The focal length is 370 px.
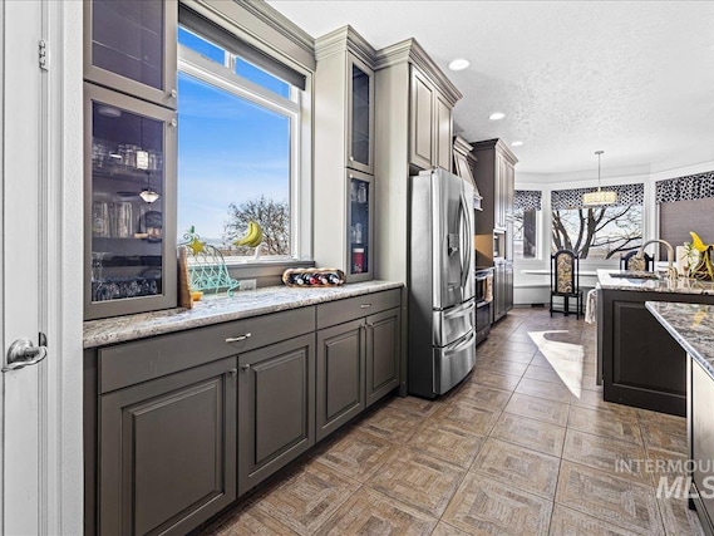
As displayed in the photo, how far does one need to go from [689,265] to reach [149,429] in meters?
4.11

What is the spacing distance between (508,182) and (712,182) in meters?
2.98

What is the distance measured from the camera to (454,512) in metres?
1.63

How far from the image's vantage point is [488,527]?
60.7 inches

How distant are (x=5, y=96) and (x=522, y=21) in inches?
112

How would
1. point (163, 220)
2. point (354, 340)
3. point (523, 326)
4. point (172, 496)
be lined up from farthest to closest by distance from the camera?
point (523, 326), point (354, 340), point (163, 220), point (172, 496)

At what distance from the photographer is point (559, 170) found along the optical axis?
7130 mm

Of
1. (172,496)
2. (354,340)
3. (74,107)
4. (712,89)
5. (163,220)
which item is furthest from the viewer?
(712,89)

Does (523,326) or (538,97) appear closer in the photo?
(538,97)

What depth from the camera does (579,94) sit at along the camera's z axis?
12.2 ft

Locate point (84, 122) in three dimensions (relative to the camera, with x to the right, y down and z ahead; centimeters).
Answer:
(-99, -53, 139)

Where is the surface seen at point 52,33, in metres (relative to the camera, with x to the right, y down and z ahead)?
(-0.83, -0.64, 1.04)

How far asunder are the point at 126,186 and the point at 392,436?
1971mm

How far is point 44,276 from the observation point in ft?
3.42

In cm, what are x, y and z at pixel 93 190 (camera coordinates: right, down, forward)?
(-102, -30, 147)

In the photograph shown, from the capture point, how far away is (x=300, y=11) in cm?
246

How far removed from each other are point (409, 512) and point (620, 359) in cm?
210

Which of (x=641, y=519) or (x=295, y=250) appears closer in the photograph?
(x=641, y=519)

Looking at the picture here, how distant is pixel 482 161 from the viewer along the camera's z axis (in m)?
5.40

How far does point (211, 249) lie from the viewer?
230 cm

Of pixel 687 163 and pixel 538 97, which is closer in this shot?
pixel 538 97

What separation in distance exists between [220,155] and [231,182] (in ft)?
0.60

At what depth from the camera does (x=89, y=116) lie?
141cm
